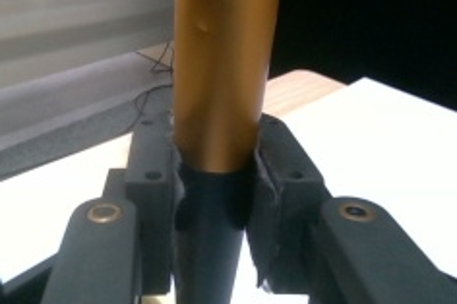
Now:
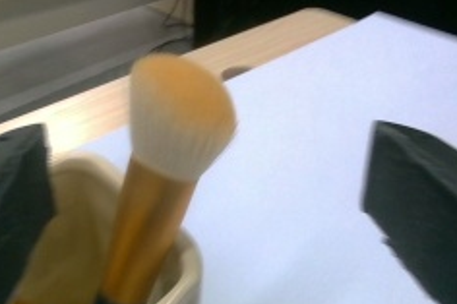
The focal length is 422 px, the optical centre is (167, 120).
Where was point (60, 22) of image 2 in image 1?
[51, 66]
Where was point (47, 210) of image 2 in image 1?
on the gripper
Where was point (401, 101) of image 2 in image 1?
[394, 169]
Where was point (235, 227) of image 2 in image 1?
[240, 302]
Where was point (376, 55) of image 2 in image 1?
[367, 120]
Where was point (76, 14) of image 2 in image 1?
[66, 58]
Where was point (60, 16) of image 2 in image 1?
[51, 60]
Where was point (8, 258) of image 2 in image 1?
on the gripper
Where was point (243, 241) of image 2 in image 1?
out of view
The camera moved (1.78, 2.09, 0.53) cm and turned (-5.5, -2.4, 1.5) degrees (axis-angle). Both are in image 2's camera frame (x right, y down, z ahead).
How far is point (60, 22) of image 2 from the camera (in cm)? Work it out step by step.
In image 1: (51, 66)
Lens distortion: small
Corrected for the turn = (51, 66) rotated by (5.5, 2.4, -1.5) degrees = (66, 28)
Shift in x = 66 - 60 = 6 px, too small to triangulate
Depth: about 150.0 cm
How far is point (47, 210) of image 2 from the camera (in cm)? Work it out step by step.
In image 1: it moves with the camera, so can't triangulate
Depth: about 9.2 cm
